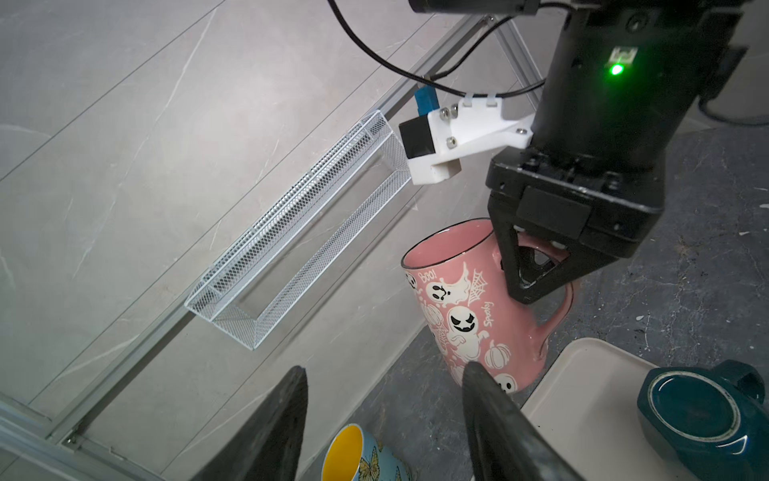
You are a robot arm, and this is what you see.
Query: If you scatter-plot the objects' pixel coordinates on matplotlib's default y-up axes without inverting them, which of the blue butterfly mug at pixel x=369, y=458 or the pink ghost mug at pixel x=484, y=328 is plotted lower?
Result: The pink ghost mug
Query: In a depth map coloured red for near and blue for far, would the pink ghost mug at pixel x=484, y=328 be bluer than the blue butterfly mug at pixel x=369, y=458?
Result: No
